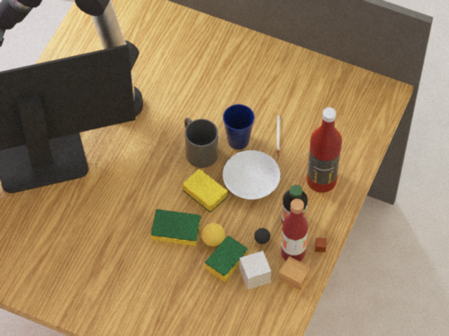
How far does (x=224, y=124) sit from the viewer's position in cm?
350.4

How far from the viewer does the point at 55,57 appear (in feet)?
12.222

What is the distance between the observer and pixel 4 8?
343.9 cm

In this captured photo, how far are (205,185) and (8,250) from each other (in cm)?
50.7

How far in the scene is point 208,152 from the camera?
11.454 feet

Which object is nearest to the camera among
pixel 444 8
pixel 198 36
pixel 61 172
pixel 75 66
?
pixel 75 66

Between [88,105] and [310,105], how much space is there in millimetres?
601

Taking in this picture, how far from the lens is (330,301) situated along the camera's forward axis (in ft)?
13.223

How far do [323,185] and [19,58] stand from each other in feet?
4.603

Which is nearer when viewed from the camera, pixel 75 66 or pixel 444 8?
pixel 75 66

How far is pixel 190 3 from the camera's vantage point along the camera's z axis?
3.792 meters

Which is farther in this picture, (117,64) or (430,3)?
(430,3)

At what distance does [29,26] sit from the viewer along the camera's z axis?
4.550 metres

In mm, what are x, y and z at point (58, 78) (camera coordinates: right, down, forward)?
(-388, -211, 3290)

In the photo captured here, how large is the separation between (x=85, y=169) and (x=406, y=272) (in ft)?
3.538

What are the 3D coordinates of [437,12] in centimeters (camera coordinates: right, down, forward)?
(69.4, -50.6, 458.0)

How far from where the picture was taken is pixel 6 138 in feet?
11.290
